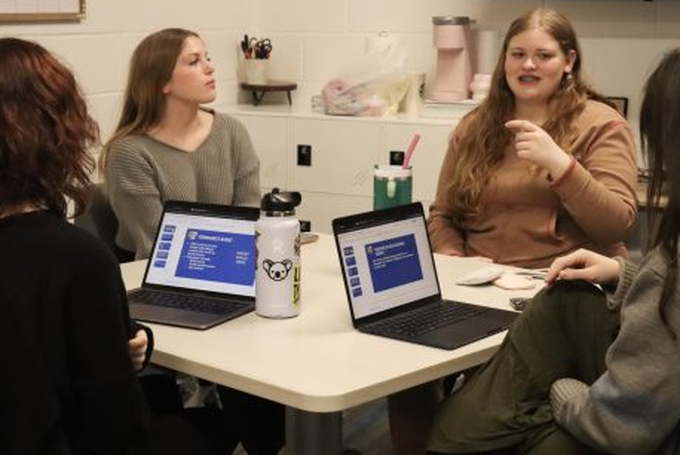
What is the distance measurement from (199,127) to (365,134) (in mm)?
1041

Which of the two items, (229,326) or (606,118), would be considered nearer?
(229,326)

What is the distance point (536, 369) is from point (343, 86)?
2.35 m

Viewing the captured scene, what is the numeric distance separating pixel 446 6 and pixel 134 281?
2.10m

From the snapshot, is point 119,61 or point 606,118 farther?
point 119,61

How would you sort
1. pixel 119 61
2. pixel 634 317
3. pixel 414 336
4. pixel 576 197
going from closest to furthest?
pixel 634 317
pixel 414 336
pixel 576 197
pixel 119 61

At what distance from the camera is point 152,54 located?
2.76 metres

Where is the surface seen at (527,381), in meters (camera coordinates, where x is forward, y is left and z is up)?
(1.67, -0.30, -0.25)

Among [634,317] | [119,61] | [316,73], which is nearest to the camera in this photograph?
[634,317]

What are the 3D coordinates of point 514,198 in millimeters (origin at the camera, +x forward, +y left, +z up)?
(2606, -441, 73)

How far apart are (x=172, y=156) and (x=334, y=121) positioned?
3.94 ft

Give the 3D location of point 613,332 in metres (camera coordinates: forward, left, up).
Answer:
(1.63, -0.43, -0.17)

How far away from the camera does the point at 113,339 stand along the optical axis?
152cm

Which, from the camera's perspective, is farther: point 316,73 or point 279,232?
point 316,73

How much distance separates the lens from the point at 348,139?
3.80 metres

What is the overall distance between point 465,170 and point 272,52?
5.97ft

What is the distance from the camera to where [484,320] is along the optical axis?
1991 mm

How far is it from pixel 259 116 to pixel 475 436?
2512 millimetres

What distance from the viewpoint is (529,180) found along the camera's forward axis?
8.48 ft

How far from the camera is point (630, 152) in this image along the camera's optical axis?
2.62 m

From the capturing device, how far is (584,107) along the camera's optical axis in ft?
8.64

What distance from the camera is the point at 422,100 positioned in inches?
156

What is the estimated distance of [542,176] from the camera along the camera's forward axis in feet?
8.43
